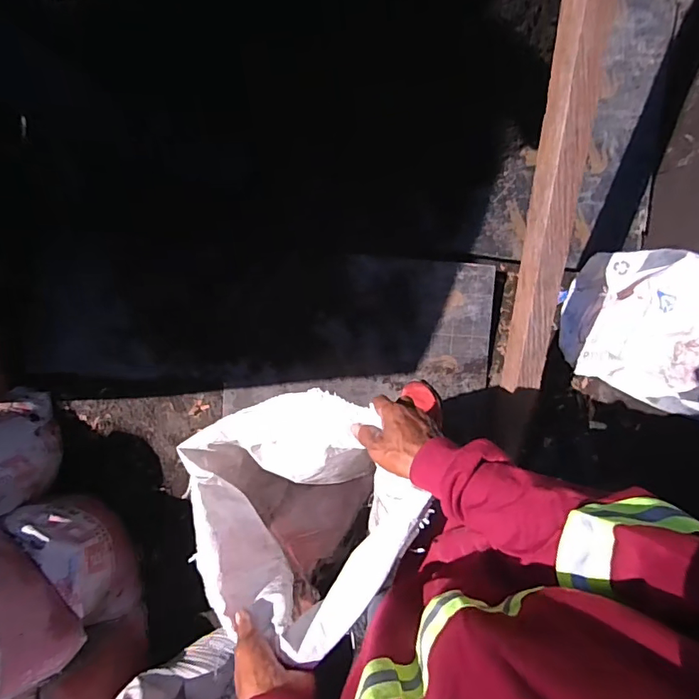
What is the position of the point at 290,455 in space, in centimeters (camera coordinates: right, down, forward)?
(-8.1, 14.6, 64.3)

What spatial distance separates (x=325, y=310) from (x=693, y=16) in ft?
4.08

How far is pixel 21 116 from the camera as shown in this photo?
3.675ft

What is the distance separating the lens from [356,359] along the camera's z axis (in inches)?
49.45

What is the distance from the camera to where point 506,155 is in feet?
4.06

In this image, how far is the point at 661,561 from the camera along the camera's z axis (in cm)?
28.8

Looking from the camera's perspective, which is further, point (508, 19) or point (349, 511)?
point (508, 19)

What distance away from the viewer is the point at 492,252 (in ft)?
4.02

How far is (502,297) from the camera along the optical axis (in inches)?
50.87

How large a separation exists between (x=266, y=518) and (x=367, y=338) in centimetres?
56.9

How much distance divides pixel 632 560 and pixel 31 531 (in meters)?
1.14

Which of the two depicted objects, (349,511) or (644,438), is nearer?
(349,511)

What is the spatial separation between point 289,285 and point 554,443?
84.1 centimetres

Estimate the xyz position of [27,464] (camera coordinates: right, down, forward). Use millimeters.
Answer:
(-782, 279, 1139)

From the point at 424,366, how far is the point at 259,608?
2.652 ft

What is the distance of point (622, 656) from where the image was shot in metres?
0.23

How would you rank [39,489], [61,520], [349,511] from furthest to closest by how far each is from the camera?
[39,489] > [61,520] > [349,511]

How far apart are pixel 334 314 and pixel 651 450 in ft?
3.02

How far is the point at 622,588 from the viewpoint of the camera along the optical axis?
12.20 inches

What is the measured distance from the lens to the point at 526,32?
111.4 cm

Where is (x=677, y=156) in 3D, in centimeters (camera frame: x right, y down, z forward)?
(88.7, -52.2, 127.0)

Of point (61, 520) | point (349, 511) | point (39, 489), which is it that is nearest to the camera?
point (349, 511)

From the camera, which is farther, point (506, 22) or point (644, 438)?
point (644, 438)
